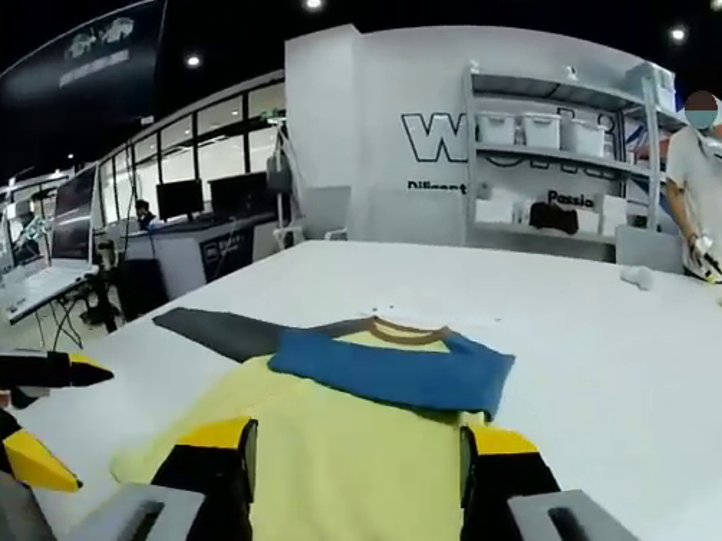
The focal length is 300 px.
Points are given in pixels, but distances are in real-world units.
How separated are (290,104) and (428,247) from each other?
224.0 centimetres

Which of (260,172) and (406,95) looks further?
(260,172)

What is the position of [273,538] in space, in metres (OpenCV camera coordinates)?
(-0.062, 0.198, 0.151)

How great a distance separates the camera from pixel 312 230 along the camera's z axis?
8.297 feet

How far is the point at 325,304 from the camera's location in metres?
0.590

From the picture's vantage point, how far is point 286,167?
99.10 inches

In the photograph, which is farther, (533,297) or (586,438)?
(533,297)

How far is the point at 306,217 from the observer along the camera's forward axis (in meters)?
2.537

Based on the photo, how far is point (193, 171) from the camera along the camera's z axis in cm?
392.5

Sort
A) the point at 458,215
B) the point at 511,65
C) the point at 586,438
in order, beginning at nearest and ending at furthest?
the point at 586,438 → the point at 458,215 → the point at 511,65

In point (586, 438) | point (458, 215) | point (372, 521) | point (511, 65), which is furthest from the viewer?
point (511, 65)

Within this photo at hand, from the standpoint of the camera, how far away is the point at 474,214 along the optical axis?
1945 mm

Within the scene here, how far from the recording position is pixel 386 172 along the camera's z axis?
8.697 feet

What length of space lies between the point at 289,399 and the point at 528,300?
512mm

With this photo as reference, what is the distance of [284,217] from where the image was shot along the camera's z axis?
2713 mm

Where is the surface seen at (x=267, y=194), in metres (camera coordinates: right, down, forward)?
(-0.852, -0.712, 2.654)

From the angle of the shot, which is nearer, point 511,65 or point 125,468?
point 125,468

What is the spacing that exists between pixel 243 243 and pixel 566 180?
2.823 m

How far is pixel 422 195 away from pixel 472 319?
38.94 inches

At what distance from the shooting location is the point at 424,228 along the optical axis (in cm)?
140.0

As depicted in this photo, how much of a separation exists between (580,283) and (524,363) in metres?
0.476

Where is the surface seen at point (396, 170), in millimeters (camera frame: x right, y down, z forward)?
(327, -904, 2617)

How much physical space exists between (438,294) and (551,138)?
5.769 feet
